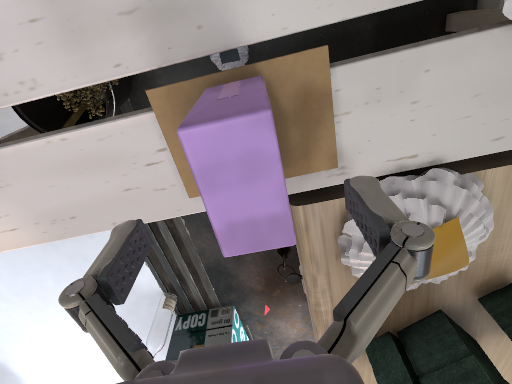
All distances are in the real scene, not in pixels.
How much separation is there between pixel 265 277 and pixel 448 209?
4.006 feet

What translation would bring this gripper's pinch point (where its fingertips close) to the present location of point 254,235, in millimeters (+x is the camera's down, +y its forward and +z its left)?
(16, 30, -5)

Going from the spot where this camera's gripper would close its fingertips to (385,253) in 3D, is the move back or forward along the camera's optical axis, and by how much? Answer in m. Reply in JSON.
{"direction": "back", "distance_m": 0.048}

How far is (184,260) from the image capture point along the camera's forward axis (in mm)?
1329

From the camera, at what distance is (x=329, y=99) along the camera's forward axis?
21.9cm

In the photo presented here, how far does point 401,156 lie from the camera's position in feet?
0.813

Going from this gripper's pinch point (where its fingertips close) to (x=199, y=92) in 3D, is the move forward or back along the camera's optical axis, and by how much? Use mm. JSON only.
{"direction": "forward", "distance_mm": 85}

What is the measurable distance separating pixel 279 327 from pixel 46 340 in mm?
1353

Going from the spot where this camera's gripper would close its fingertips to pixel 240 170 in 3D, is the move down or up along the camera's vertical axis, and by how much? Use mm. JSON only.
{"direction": "up", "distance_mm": 20}

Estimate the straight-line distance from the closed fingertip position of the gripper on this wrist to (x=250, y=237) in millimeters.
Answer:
35

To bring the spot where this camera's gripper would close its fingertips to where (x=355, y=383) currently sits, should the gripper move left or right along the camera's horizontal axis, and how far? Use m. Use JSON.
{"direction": "right", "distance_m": 0.023}

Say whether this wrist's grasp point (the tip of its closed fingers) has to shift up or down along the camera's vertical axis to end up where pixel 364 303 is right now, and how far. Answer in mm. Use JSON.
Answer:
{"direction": "down", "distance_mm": 19}

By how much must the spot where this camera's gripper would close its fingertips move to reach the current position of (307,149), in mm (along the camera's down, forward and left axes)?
(-46, 111, -50)

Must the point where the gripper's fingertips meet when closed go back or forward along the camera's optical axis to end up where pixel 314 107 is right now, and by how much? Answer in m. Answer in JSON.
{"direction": "forward", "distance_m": 0.092}

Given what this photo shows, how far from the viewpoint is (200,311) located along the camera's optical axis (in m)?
1.501

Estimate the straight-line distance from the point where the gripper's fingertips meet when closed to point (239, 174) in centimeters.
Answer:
2.0

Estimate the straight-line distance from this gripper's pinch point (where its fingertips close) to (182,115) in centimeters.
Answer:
12.9

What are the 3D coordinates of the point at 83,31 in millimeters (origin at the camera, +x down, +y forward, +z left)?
(-112, 195, 121)

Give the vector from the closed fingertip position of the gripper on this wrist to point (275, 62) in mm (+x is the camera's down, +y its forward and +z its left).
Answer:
(-104, 75, -20)

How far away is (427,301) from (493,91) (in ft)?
0.832
